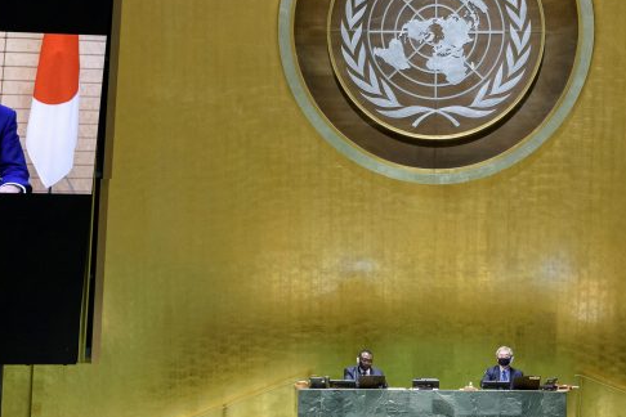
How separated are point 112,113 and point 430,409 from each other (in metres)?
5.51

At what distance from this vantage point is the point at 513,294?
17388 millimetres

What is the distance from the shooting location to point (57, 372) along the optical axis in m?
17.0

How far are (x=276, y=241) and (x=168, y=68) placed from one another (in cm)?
241

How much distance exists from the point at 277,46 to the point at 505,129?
2.92 meters

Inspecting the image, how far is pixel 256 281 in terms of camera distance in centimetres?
1748

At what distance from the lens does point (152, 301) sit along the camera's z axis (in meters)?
17.4

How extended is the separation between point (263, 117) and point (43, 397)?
418 cm

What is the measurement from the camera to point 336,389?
14.6 metres

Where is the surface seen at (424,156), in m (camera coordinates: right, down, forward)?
(1.36, -0.64, 17.73)

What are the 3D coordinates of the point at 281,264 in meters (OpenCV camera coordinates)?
(-0.38, 0.67, 17.52)

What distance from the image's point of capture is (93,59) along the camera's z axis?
16.0 m

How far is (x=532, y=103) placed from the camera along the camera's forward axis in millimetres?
17623

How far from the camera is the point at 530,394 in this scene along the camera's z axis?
14425mm

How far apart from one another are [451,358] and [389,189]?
2.17 meters

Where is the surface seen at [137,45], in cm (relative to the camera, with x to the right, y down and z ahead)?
(-206, -191, 1752)

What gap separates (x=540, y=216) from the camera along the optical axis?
1739 centimetres

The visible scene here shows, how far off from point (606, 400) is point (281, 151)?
4.89 meters
